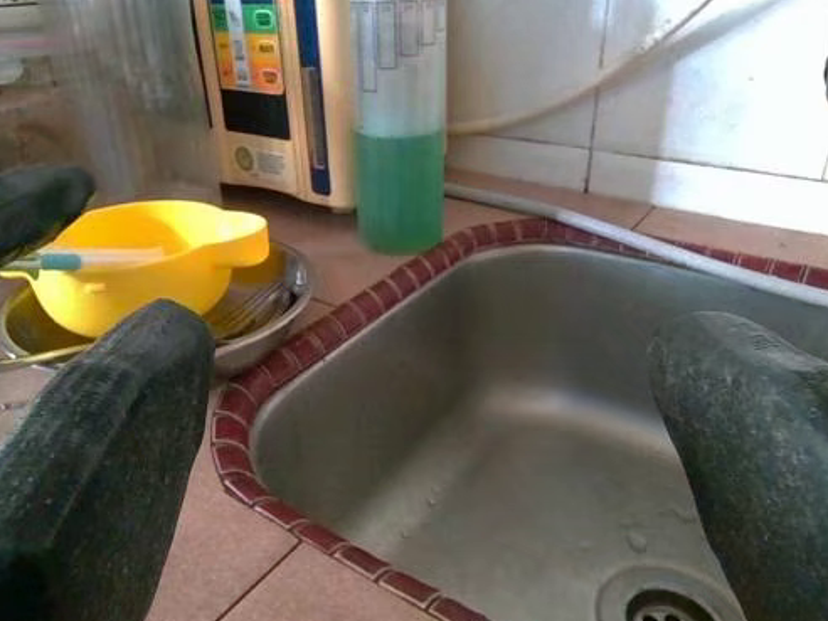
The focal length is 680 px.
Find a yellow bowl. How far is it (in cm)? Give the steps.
Position in the image: (177, 278)
Opposite edges: (33, 287), (267, 233)
Size in pixels = √((267 − 33)² + (287 − 233)²) = 240 px
Actual size ≈ 11.6 cm
Distance from the camera = focal length × actual size ÷ size in pixels = 680 × 11.6 ÷ 240 = 32.9 cm
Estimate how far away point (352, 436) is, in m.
0.395
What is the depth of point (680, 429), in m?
0.093
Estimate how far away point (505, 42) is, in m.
0.536
